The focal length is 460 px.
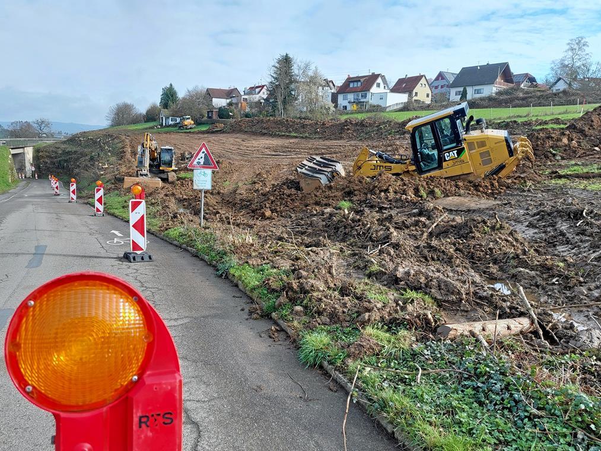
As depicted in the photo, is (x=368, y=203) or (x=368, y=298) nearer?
(x=368, y=298)

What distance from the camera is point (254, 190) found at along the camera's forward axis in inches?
713

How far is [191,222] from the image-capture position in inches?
551

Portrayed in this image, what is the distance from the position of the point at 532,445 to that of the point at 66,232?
43.9 feet

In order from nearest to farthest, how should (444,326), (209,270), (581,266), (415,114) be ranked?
(444,326)
(581,266)
(209,270)
(415,114)

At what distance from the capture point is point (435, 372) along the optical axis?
14.3 feet

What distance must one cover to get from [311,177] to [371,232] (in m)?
6.21

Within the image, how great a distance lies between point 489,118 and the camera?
32190 millimetres

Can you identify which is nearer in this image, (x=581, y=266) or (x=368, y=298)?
(x=368, y=298)

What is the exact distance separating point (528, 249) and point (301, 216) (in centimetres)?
646

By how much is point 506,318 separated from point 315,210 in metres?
8.08

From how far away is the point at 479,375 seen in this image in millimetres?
4227

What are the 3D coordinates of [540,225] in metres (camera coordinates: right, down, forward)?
(4.99, 0.01, 9.63)

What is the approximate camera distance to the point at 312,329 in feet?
18.3

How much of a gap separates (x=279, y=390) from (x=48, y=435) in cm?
198

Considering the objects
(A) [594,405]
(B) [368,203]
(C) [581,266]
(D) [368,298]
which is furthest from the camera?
(B) [368,203]

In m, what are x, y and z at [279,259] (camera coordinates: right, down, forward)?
(-0.41, 0.65, 8.69)

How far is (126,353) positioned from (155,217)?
1515 centimetres

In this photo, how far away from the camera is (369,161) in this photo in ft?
52.4

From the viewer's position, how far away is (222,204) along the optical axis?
56.5 feet

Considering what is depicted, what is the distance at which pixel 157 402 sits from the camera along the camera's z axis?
1426 millimetres

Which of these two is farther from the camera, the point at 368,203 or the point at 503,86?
the point at 503,86

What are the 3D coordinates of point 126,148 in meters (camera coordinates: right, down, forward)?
(-16.08, -7.09, 41.50)
